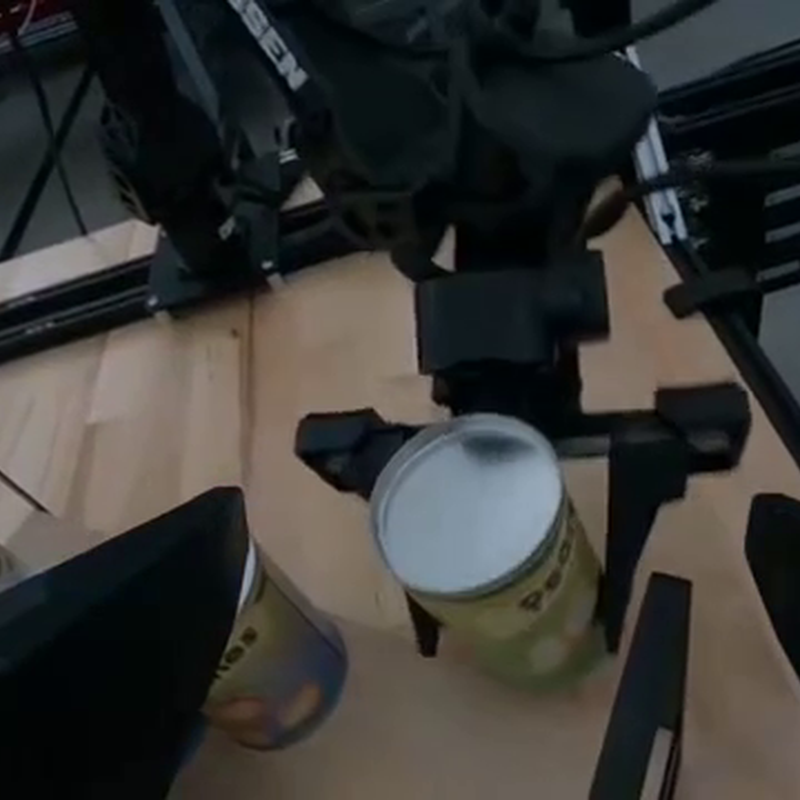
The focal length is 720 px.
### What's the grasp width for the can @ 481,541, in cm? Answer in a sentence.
A gripper closing on the can @ 481,541 needs an opening of about 6.2 centimeters.

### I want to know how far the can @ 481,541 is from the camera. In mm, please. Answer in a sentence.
The can @ 481,541 has a depth from the camera of 234 millimeters.

